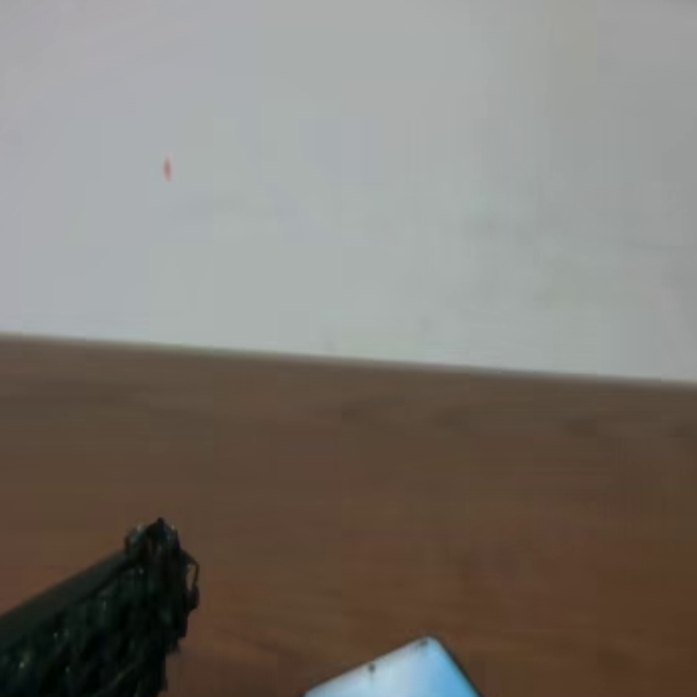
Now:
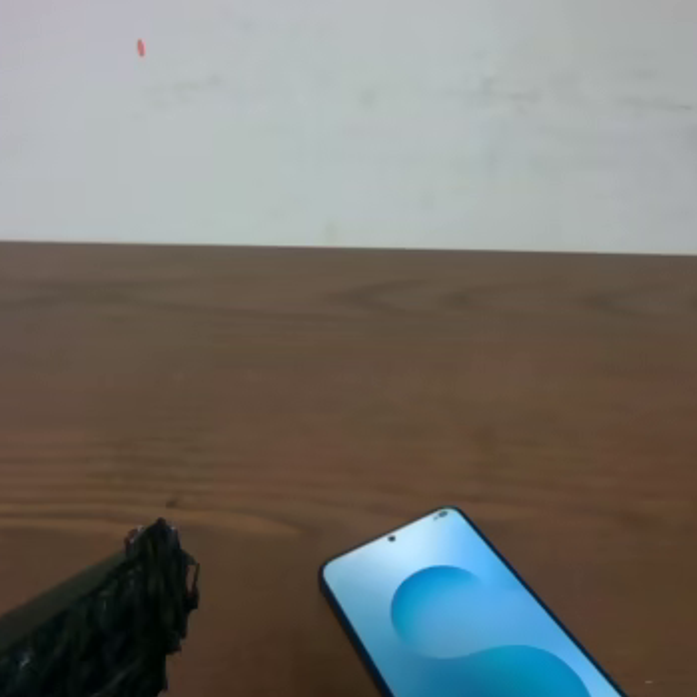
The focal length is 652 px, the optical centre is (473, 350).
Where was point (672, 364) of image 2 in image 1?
[654, 493]
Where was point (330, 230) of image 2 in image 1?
[329, 341]
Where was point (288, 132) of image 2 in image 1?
[297, 249]
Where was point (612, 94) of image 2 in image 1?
[602, 231]
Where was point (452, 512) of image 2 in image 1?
[432, 642]
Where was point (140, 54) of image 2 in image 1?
[166, 173]
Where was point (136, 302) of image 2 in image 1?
[135, 404]
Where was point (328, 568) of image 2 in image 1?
out of view
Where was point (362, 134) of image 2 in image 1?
[367, 255]
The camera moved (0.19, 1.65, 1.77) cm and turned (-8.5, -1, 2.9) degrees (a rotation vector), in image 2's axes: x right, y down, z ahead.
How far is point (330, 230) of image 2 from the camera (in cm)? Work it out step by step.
Same point in image 1: (329, 341)
Lens distortion: small
With the camera's turn undone = (329, 341) rotated by (8.5, 1, -2.9) degrees = (336, 251)
Disparity in y = 251 - 230 = 21 px
Pixels from centre = 251 - 350 = -99 px
Depth = (focal length * move down - pixels from centre * move ahead) / disparity = (652 * 1.65 - (-99) * 1.77) / 21 = (1075.8 - (-175.23)) / 21 = 1251.03 / 21 = 59.6 cm
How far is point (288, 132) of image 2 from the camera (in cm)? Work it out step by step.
Same point in image 1: (297, 249)
Lens distortion: small
With the camera's turn undone = (297, 249) rotated by (8.5, 1, -2.9) degrees = (296, 157)
Disparity in y = 157 - 132 = 25 px
Pixels from centre = 157 - 350 = -193 px
Depth = (focal length * move down - pixels from centre * move ahead) / disparity = (652 * 1.65 - (-193) * 1.77) / 25 = (1075.8 - (-341.61)) / 25 = 1417.41 / 25 = 56.7 cm
